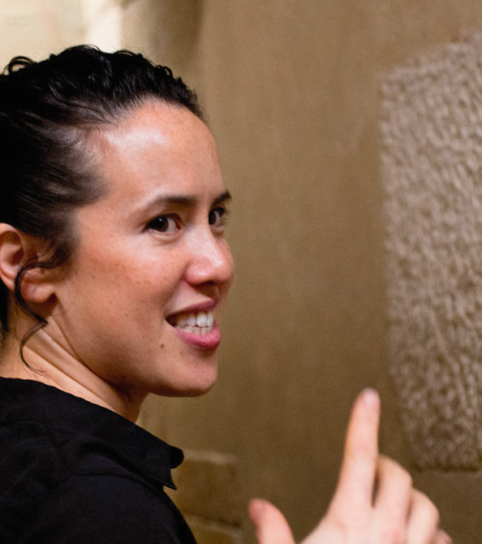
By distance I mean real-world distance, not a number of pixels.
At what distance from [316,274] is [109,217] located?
1300mm

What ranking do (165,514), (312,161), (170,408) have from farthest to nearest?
(170,408)
(312,161)
(165,514)

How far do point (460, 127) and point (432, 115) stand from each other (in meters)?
0.09

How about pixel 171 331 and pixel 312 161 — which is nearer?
pixel 171 331

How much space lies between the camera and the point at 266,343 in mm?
2611

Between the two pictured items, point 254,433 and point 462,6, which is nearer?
point 462,6

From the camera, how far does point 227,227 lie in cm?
286

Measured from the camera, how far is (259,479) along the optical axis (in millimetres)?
2623

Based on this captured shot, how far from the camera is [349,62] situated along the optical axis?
7.21 feet

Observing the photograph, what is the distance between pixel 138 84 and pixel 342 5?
1143mm

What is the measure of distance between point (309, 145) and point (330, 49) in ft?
0.70

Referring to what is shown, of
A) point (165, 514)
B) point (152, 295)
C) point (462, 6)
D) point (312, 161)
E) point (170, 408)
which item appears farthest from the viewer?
point (170, 408)

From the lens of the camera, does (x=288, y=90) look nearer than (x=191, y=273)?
No

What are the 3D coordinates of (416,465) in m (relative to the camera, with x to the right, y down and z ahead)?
(0.31, 0.35, 1.95)

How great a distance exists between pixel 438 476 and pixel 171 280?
3.14 ft

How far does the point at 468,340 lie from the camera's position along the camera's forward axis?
5.94ft

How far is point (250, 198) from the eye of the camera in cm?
270

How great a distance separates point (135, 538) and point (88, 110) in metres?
0.48

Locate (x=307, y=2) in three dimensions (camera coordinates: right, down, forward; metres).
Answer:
(0.14, -0.57, 2.38)

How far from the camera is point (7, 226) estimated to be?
114cm

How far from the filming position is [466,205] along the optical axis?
1.83m

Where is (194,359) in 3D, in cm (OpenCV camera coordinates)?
(-5, 9, 114)

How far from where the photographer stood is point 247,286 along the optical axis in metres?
2.72
